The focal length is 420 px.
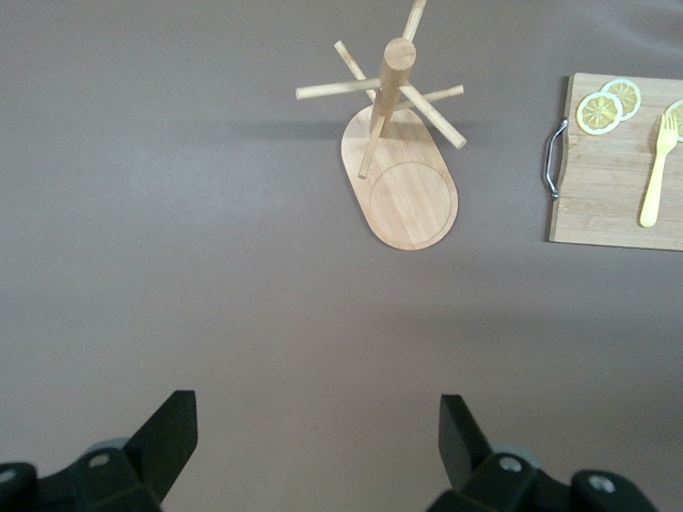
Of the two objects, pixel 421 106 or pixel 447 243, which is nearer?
pixel 421 106

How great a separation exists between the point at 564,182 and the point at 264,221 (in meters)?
0.44

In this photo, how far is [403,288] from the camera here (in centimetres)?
62.7

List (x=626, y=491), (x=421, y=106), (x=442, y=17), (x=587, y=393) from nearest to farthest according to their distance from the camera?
(x=626, y=491) → (x=421, y=106) → (x=442, y=17) → (x=587, y=393)

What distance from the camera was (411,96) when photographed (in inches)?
13.76

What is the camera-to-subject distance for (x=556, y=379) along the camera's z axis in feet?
2.10

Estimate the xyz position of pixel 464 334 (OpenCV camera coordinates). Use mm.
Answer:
(184, 113, 633)

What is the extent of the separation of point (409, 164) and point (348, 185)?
0.305 feet

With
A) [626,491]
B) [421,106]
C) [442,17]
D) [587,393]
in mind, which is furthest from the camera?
[587,393]

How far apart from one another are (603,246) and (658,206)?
91 mm

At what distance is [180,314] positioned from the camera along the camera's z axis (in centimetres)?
63.5

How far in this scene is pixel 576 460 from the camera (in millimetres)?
653

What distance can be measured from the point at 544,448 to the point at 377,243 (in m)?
0.42

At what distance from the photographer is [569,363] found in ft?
2.09

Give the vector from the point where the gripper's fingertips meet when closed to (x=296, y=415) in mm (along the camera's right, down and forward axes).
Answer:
(-66, 182, 486)

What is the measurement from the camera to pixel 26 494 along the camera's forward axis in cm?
9.6

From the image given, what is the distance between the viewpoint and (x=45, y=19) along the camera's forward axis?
1.933ft

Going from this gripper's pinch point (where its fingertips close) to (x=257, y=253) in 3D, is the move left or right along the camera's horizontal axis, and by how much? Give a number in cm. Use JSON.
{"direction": "left", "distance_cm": 12.1}

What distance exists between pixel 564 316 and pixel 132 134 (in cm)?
70.2

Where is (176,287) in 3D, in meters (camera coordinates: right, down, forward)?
(-0.257, 0.041, 0.630)

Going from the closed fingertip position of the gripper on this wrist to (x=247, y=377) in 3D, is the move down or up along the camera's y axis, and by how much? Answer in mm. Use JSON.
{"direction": "down", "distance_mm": 120}

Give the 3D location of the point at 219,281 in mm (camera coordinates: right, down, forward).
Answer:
(-191, 31, 628)

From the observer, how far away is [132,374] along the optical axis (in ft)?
2.12

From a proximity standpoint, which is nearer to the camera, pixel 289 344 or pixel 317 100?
pixel 317 100

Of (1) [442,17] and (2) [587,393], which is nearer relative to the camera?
(1) [442,17]

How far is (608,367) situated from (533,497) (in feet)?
2.17

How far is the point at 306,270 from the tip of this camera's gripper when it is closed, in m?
0.47
